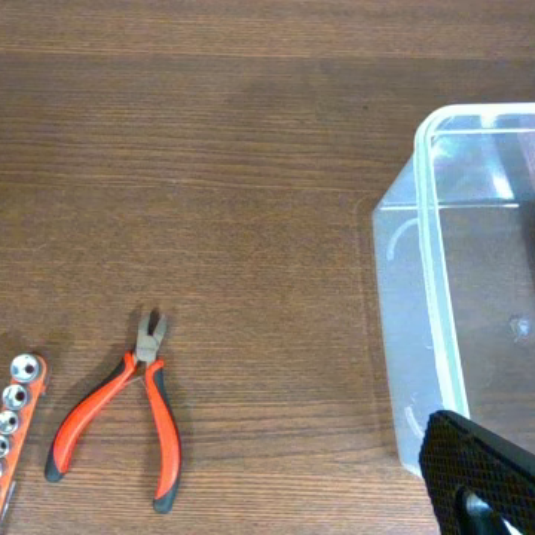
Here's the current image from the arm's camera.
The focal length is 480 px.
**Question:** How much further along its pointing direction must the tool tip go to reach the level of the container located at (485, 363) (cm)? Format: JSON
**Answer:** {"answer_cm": 16.4}

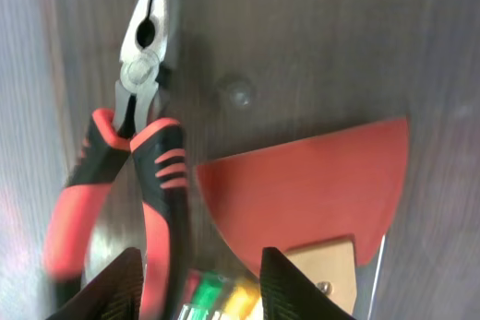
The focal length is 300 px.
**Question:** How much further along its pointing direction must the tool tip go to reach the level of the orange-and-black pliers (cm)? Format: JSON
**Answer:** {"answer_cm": 4.3}

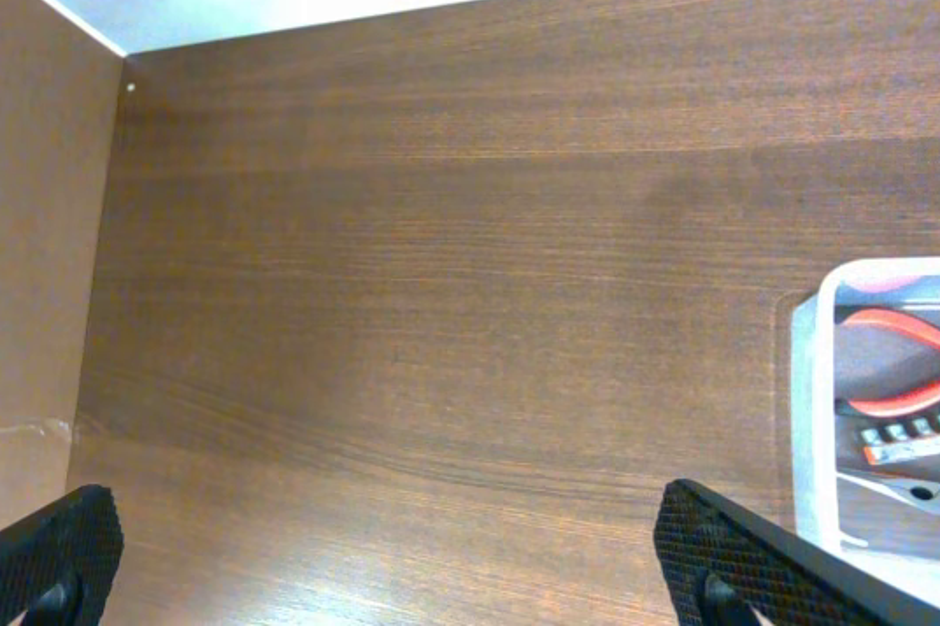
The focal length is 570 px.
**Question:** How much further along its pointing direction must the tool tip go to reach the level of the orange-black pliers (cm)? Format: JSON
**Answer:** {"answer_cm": 22.7}

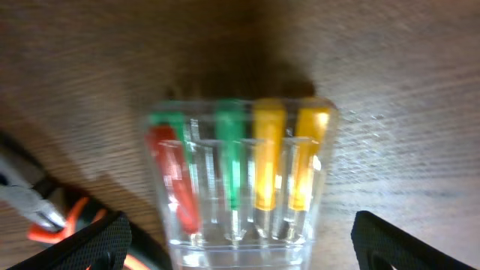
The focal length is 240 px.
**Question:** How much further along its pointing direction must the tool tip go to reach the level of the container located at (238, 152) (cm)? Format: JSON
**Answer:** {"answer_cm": 1.0}

